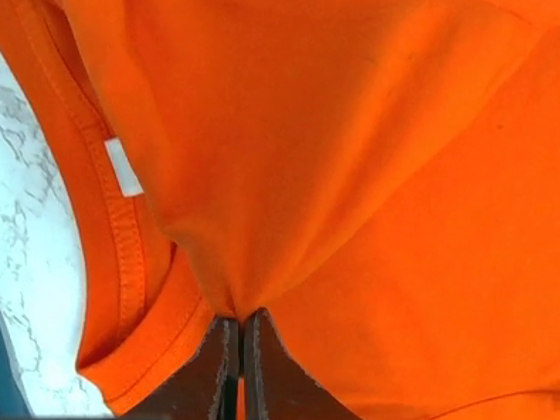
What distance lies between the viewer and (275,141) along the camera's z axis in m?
0.211

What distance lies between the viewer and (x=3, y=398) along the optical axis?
0.800 feet

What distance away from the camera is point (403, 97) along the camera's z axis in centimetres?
21.5

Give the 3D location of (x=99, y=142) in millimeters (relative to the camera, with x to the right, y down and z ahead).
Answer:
(-81, -30, 248)

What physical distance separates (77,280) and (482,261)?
0.643 ft

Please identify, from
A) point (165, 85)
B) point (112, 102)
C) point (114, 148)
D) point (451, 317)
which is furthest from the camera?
point (451, 317)

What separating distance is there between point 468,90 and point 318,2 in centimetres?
6.8

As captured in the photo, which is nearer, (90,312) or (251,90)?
(251,90)

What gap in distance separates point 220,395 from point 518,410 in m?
0.248

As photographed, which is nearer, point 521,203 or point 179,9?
point 179,9

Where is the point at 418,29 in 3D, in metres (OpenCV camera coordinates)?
(0.053, -0.068, 0.219)

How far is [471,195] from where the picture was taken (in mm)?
276

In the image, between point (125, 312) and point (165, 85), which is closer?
point (165, 85)

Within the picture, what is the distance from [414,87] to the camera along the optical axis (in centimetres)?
21.6

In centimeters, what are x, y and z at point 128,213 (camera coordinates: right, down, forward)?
(-7.0, 0.2, 25.3)

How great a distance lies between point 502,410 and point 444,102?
16.7 cm

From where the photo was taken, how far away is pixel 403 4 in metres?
0.222

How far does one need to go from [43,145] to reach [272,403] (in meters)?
0.204

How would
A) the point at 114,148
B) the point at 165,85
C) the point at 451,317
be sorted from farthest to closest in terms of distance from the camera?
the point at 451,317
the point at 114,148
the point at 165,85

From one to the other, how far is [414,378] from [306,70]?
161mm

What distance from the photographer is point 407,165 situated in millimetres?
212

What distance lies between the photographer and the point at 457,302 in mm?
277

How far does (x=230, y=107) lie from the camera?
0.222 m
